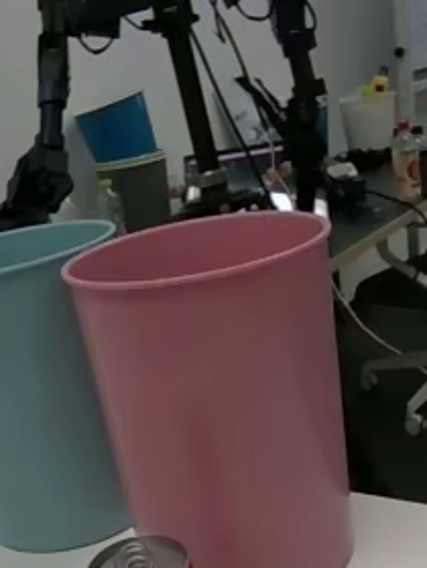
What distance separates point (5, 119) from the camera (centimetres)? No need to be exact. About 208 centimetres.
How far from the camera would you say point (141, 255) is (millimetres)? It's roughly 562 millimetres from the lens.
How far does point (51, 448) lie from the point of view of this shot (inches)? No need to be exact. Close to 22 inches.
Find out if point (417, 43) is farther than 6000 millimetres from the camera No.
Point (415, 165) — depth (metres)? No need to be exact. Its depth is about 2.26 metres.
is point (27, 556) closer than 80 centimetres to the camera Yes.
